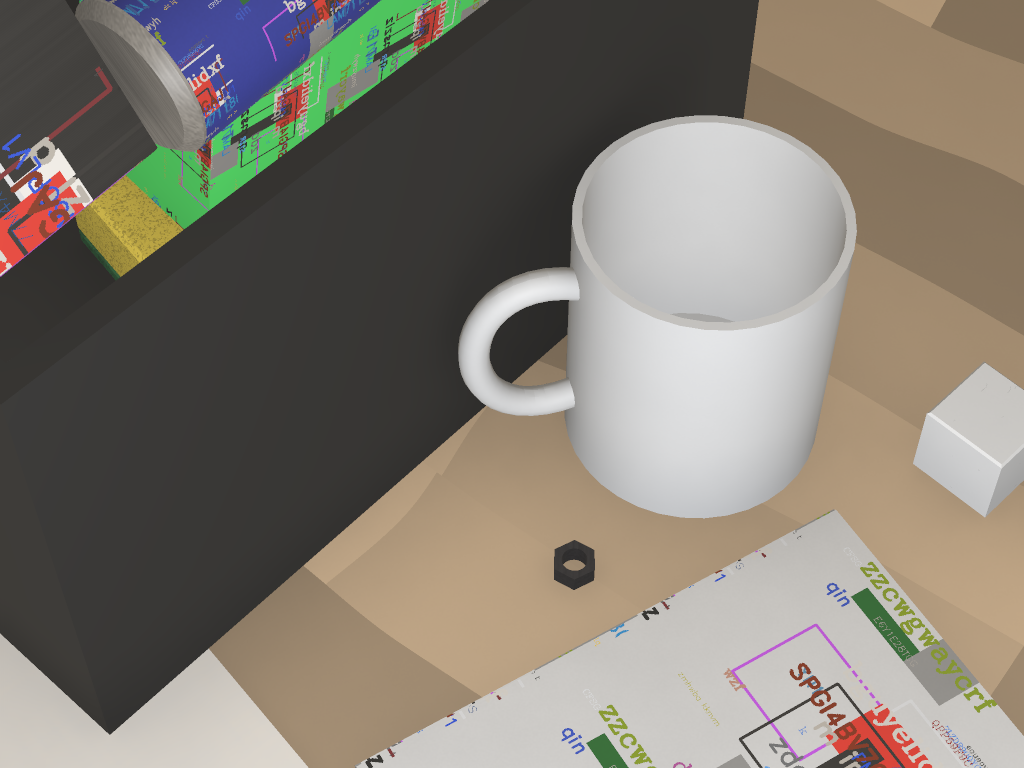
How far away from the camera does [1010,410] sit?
67.2cm

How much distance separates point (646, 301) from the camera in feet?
2.358

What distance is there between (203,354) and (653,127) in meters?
0.175

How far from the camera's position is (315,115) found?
2.249 feet

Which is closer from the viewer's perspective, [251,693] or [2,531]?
[2,531]

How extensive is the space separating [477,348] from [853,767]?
169 millimetres

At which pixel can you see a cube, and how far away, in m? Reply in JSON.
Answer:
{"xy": [976, 440], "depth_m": 0.665}

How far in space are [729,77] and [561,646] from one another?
0.660ft

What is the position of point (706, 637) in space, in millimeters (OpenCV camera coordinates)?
(60, 78, 641)

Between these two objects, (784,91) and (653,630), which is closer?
(653,630)

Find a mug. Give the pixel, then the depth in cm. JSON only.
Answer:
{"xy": [700, 258], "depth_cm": 70.4}

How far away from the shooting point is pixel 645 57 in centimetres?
65.0

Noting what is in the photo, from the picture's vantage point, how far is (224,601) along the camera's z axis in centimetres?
64.0

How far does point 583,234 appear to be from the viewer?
2.047ft

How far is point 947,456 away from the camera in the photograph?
26.66 inches

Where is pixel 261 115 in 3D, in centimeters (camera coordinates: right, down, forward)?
(-7.9, -8.5, 66.2)

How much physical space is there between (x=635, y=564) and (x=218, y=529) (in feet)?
0.459

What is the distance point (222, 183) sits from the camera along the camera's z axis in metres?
0.671

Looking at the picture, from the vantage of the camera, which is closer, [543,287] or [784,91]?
[543,287]
